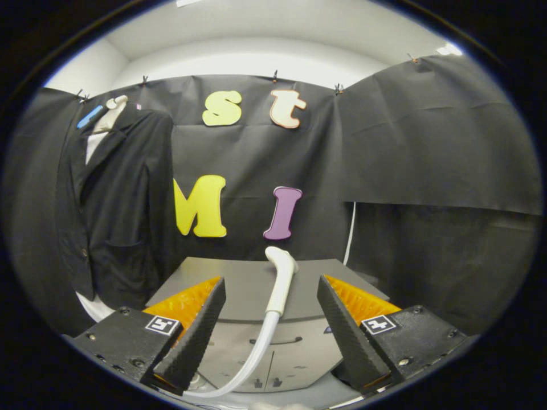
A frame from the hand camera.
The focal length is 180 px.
The 3D distance between the dark suit jacket located at [118, 210] and pixel [227, 265] comes to 35 cm.
The dark suit jacket located at [118, 210] is at a depth of 30 cm.
Measured from the camera, the farther of pixel [358, 168] and pixel [286, 279] is pixel [358, 168].
